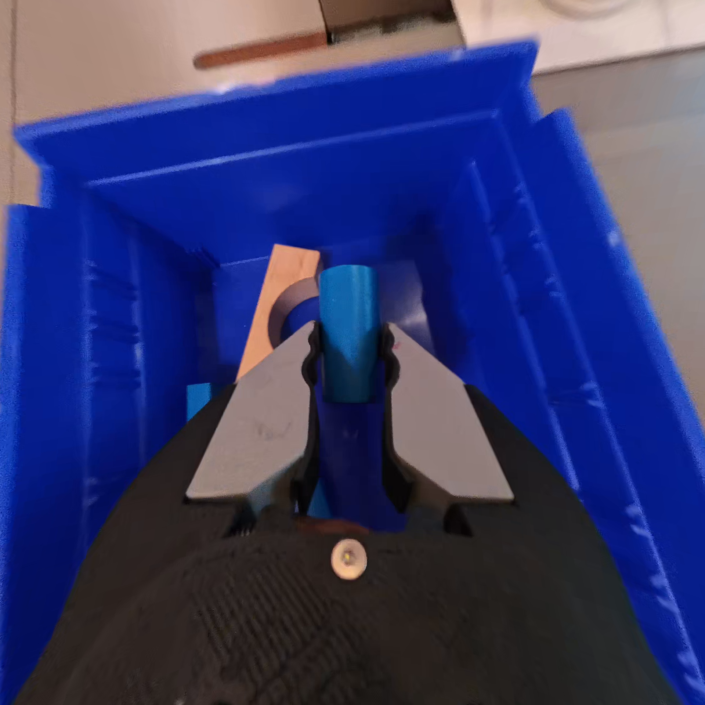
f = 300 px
Operator: Which is further off, the blue cylinder seen at (349, 328) or the surface at (54, 35)?
Robot: The surface at (54, 35).
Operator: Which is further off, the surface at (516, 92) or the wooden arch seen at (278, 301)?
Robot: The wooden arch seen at (278, 301).
Operator: Which is further off, the surface at (385, 155) or the blue bin seen at (267, 126)?
Robot: The surface at (385, 155).
Operator: Which is further off, the surface at (288, 109) or the surface at (169, 64)?
Robot: The surface at (169, 64).
Operator: Which is further off, the surface at (677, 351) or the surface at (593, 472)?
Robot: The surface at (677, 351).
